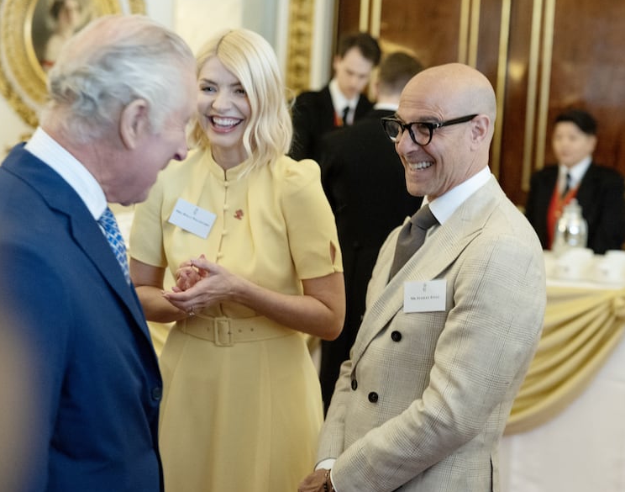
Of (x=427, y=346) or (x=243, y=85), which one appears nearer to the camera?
(x=427, y=346)

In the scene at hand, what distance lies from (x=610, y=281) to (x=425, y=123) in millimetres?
2088

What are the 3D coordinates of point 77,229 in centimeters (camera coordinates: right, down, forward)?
(-33, -2, 123)

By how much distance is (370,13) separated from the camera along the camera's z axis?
6.17 meters

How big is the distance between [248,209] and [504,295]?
762mm

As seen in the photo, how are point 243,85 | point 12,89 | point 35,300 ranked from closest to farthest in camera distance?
point 35,300 < point 243,85 < point 12,89

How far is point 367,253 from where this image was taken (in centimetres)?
377

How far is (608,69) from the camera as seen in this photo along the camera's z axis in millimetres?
5624

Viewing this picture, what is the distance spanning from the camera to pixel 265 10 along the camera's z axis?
242 inches

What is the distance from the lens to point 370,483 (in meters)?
1.63

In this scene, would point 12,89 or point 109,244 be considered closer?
point 109,244

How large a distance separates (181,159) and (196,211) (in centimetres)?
72

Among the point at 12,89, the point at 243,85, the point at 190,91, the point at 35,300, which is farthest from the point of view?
the point at 12,89

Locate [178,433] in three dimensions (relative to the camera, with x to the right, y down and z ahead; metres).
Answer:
(-0.32, 0.45, 2.11)

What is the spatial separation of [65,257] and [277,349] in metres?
1.00

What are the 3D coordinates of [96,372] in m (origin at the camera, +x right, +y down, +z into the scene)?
(-0.30, 0.18, 1.22)

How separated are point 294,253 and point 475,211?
530 mm

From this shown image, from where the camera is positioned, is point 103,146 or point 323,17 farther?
point 323,17

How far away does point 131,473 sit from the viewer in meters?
1.32

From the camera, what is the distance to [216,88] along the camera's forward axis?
82.2 inches

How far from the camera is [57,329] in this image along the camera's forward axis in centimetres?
114

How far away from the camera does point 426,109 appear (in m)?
1.71

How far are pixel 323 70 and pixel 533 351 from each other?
15.5 ft
